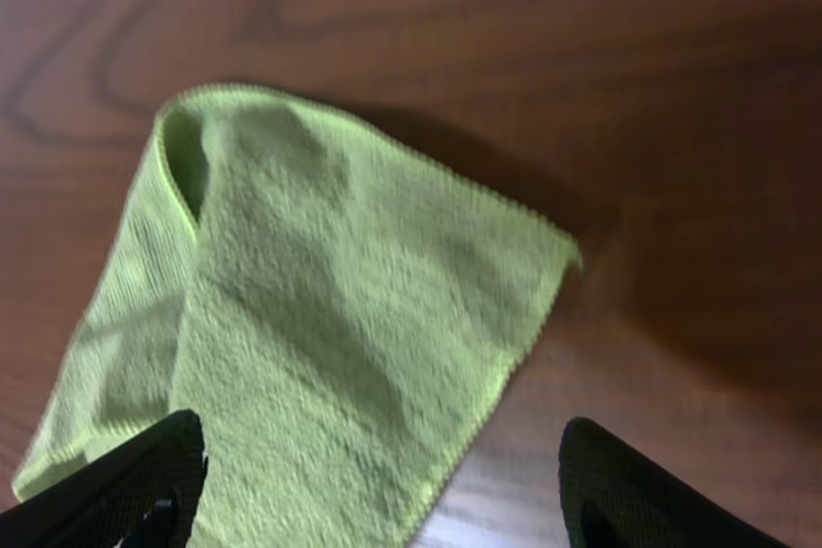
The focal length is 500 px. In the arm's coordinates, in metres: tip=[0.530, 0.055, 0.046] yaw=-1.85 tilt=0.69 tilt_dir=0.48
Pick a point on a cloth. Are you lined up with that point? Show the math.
Cloth: at (324, 296)
Where the gripper would land if lowered vertically: (468, 404)
Offset right in the image ≈ -0.046 m
Offset up in the image ≈ 0.029 m
Image right, in the arm's axes = (cos(yaw), sin(yaw)) = (cos(-1.85), sin(-1.85)) = (-0.276, -0.961)
Image up, in the arm's axes = (-sin(yaw), cos(yaw)) = (0.961, -0.276)
Move = offset right · image right + offset up · image up = -0.046 · (-0.276, -0.961) + 0.029 · (0.961, -0.276) = (0.041, 0.036) m
Goal = tip + move = (0.530, 0.055) + (0.041, 0.036) = (0.571, 0.091) m
Length of the move = √(0.041² + 0.036²) = 0.055 m
Lined up (within 0.02 m)? 0.055 ≥ 0.02, so no
